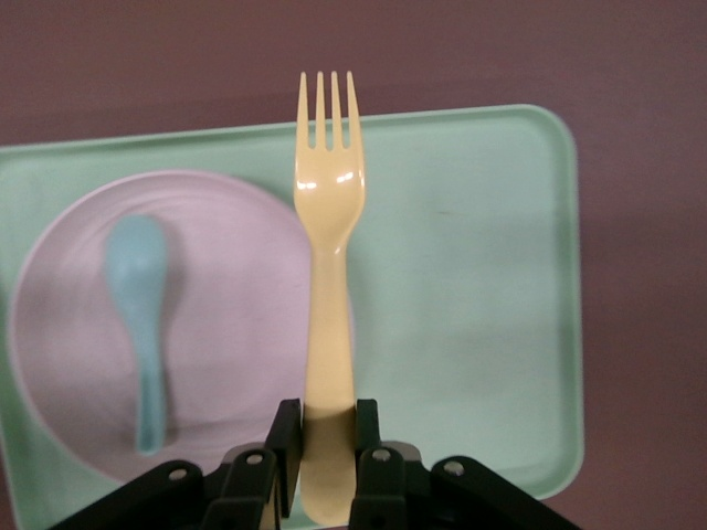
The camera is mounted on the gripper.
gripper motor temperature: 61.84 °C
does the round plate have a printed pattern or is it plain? The round plate looks plain, with no printed pattern.
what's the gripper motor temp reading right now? The gripper motor temperature reads 61.84 °C.
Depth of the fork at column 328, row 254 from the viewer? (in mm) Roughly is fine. Approx. 143 mm
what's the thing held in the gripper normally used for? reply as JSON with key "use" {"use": "picking up and eating food"}
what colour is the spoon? light blue
